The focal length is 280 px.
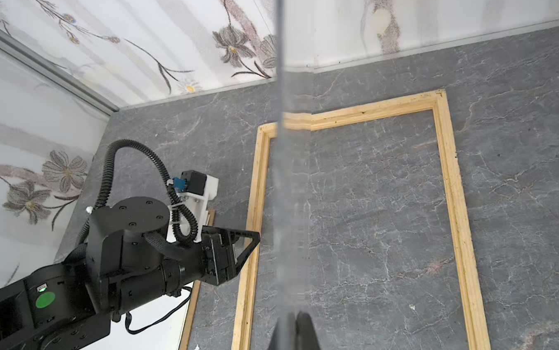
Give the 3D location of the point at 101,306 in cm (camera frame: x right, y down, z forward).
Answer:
(-18.0, 12.5, 29.6)

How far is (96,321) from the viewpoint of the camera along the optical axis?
0.973 feet

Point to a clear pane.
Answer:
(280, 149)

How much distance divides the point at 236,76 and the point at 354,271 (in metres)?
0.494

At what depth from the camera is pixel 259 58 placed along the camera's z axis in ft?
2.037

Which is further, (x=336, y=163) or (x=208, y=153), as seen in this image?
(x=208, y=153)

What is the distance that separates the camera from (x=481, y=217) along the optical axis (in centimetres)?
35.9

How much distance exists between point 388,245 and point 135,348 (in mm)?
480

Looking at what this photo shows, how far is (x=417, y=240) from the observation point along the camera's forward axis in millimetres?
383

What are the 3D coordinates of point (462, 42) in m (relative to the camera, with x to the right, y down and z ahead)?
(0.313, -0.211, 0.460)

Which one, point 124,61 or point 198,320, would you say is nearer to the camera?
point 198,320

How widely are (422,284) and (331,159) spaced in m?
0.227

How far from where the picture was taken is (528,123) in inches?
14.69

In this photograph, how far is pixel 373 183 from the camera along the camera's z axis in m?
0.439

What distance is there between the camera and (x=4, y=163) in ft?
2.257

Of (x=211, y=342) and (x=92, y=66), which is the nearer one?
(x=211, y=342)

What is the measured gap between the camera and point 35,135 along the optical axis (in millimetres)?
742

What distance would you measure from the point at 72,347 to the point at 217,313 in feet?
0.732
